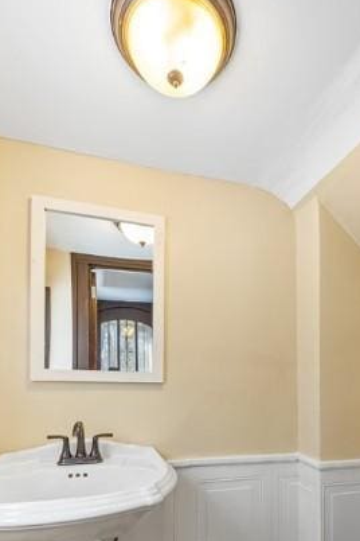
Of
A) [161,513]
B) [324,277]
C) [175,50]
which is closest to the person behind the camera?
[175,50]

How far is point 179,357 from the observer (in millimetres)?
1561

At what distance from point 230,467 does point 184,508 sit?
0.86 ft

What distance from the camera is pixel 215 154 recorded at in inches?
65.5

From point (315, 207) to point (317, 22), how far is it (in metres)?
0.72

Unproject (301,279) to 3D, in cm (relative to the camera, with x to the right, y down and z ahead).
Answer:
(58, 6, 174)

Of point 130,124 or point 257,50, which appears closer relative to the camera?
point 257,50

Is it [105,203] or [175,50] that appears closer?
[175,50]

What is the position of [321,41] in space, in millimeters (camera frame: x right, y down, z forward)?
(404, -607, 1169)

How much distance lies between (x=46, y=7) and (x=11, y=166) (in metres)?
0.63

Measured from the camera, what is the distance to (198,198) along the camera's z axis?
5.83 feet

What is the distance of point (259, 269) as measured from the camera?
1752mm

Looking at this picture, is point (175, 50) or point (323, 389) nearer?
point (175, 50)

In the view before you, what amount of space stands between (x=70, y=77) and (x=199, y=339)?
3.35ft

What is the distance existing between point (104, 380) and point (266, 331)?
2.51 ft

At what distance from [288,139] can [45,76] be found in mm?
880

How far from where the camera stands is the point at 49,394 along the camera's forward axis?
55.4 inches

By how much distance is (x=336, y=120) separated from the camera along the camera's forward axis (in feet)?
4.70

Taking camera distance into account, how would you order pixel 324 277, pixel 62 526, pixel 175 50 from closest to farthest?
pixel 62 526
pixel 175 50
pixel 324 277

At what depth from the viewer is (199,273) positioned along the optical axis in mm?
1679

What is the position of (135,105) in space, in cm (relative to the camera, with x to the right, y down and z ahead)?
(-14, -53, 144)

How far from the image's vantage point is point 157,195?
1730mm

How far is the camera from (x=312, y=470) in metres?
1.43
